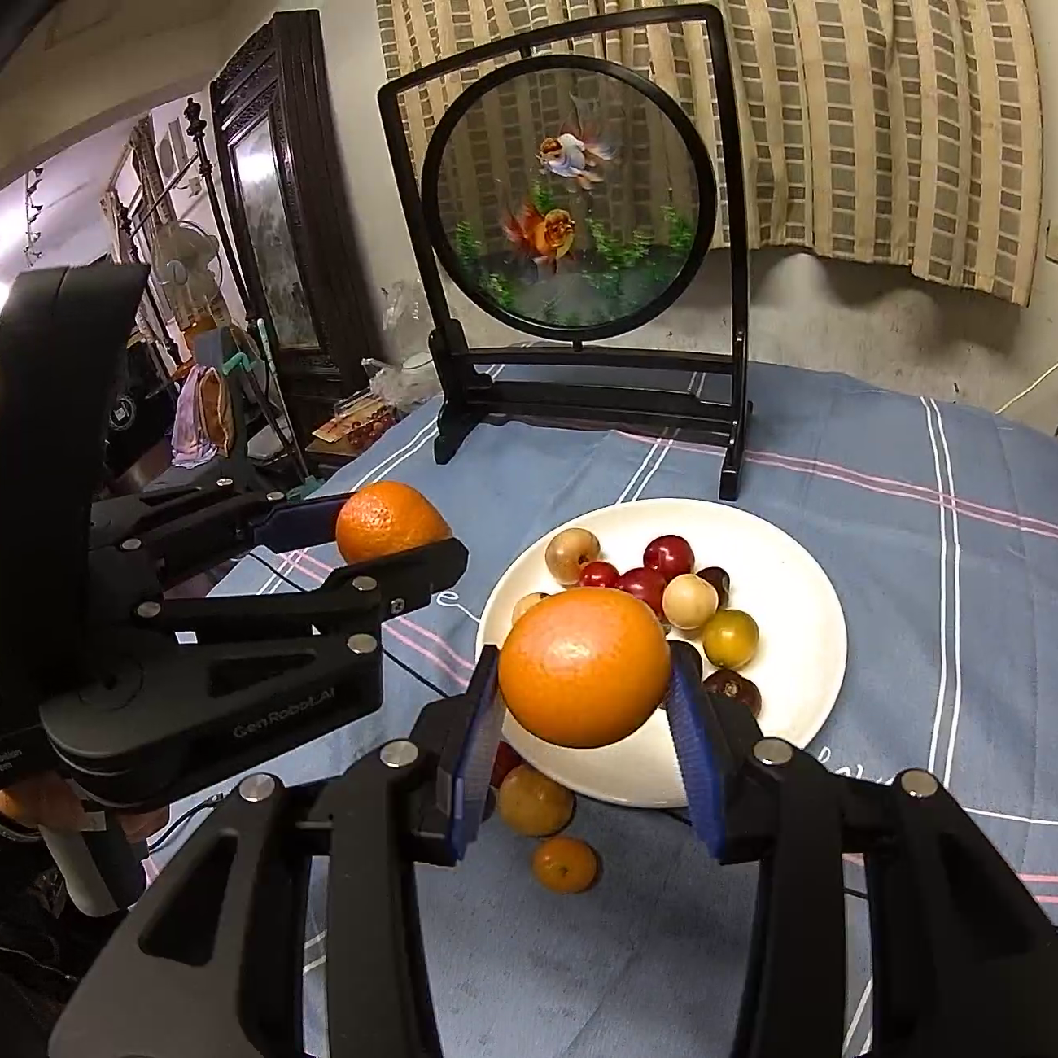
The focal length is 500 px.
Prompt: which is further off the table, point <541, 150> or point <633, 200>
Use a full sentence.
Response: The one that's higher is point <541, 150>.

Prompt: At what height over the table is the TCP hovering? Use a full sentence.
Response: To bring its tips level with the table, the hand must descend 19.6 centimetres.

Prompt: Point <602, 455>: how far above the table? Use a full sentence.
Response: Relative to the table, the height of point <602, 455> is 0.0 centimetres.

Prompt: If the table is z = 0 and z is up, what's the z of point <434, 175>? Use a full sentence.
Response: Relative to the table, the height of point <434, 175> is 32.5 centimetres.

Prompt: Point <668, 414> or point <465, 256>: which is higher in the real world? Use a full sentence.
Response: The one that's higher is point <465, 256>.

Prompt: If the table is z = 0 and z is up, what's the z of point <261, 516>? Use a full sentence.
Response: Measured up from the table, point <261, 516> is at 23.0 centimetres.

